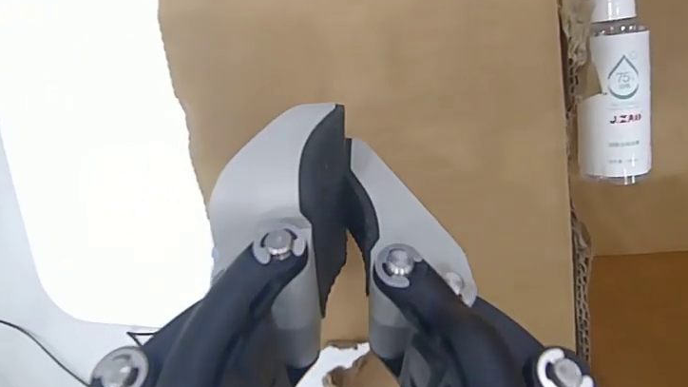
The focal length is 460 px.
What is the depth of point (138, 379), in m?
0.072
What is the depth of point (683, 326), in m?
0.231
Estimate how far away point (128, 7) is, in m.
0.348
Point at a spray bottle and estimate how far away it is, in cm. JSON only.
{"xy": [613, 121], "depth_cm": 25.6}
